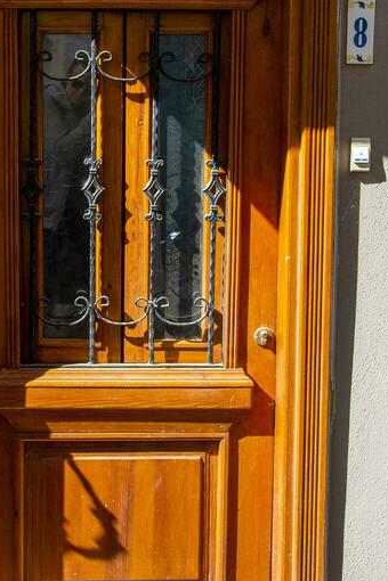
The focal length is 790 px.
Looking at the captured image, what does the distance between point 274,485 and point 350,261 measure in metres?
0.86

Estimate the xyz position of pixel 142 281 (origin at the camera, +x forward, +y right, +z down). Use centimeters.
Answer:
(276, -18, -3)

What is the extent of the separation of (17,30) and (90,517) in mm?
1726

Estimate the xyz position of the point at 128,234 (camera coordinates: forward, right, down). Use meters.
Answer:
(2.72, -0.23, -0.20)

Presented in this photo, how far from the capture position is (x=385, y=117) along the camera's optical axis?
2.64 metres

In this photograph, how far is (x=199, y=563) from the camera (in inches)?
117

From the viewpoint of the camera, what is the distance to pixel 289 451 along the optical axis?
2836 mm

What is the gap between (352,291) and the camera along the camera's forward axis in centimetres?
274

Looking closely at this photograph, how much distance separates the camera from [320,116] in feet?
8.46

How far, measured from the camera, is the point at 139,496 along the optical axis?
2.91m

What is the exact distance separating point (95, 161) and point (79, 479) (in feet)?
3.71

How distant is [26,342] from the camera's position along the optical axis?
277cm

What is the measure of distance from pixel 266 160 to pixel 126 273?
0.62 metres

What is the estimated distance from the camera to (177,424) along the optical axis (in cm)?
284

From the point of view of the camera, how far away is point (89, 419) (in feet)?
9.23

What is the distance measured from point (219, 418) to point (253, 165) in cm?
89

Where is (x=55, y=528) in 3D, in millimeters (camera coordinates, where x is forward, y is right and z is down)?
(2905, -496, 838)

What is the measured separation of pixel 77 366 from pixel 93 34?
114 centimetres
